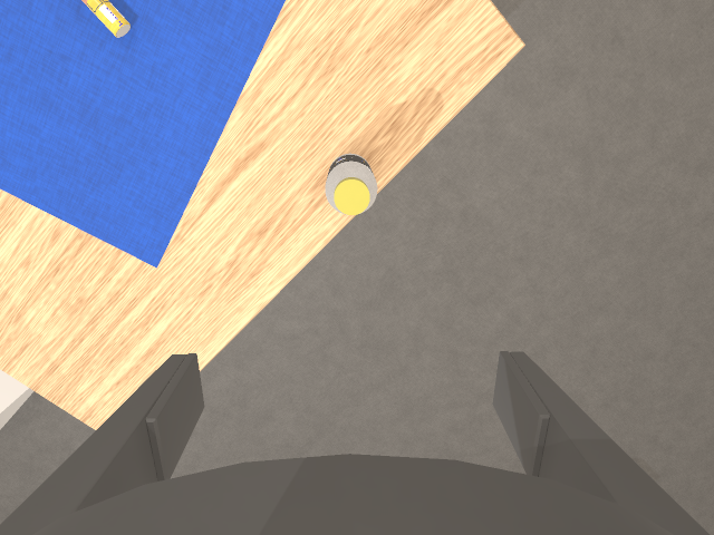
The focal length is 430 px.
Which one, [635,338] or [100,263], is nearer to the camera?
[100,263]

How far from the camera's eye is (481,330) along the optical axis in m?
1.440

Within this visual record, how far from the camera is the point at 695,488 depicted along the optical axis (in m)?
1.709

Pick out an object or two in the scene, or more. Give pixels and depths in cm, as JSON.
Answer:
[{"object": "bottle", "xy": [350, 185], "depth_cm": 35.4}, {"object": "battery", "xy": [109, 16], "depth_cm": 40.2}]

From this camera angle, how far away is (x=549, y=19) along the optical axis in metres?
1.129

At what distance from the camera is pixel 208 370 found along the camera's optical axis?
57.70 inches

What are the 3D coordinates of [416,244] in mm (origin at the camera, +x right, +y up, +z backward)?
(184, 70, -1331)

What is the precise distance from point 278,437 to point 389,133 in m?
1.382

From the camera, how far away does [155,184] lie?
1.554 ft

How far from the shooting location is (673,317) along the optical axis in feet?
4.730

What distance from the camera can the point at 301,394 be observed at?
150.8 cm

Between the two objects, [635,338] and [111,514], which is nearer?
[111,514]

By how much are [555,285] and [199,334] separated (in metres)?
1.193

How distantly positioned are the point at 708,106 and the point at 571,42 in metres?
0.446

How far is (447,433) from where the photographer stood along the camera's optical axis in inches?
62.31

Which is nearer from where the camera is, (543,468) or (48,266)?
(543,468)

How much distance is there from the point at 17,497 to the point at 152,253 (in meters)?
1.780

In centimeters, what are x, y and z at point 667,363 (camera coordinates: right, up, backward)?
(108.1, -33.6, -150.5)
